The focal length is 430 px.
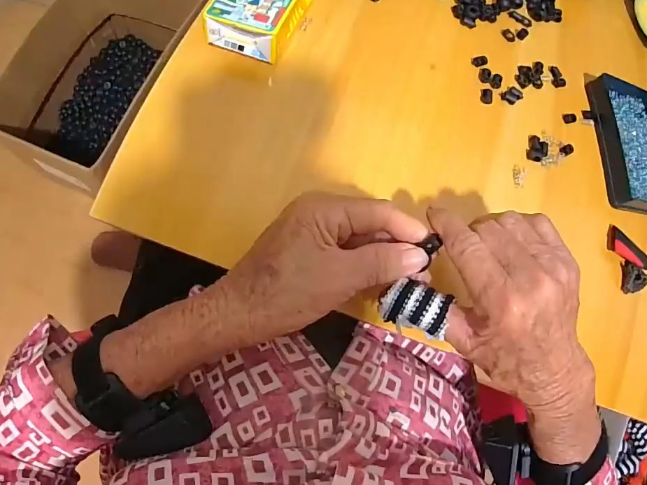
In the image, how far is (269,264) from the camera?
0.22 meters

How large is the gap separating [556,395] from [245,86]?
1.044 feet

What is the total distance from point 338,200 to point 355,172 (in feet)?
0.32

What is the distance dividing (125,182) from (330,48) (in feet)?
0.67

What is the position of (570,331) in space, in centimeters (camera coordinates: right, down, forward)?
(15.1, 5.1, 22.7)

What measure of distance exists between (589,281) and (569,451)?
18.1 cm

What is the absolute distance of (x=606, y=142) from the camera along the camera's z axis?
37.0 cm

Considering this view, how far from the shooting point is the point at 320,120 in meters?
0.33

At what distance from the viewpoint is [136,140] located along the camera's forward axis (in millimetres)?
302

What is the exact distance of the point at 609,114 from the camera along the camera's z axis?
0.37m

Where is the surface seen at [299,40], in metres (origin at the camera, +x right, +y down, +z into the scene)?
(-0.019, -0.176, 0.344)

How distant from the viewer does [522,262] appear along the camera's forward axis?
22.2 centimetres

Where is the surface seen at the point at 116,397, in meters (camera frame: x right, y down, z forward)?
(-0.119, 0.087, 0.215)

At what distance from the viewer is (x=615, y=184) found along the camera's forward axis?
1.184 ft

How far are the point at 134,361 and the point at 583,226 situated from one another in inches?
15.52

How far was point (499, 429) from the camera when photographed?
28.4cm

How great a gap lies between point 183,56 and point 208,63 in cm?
2.4

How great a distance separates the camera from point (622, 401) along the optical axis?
330mm
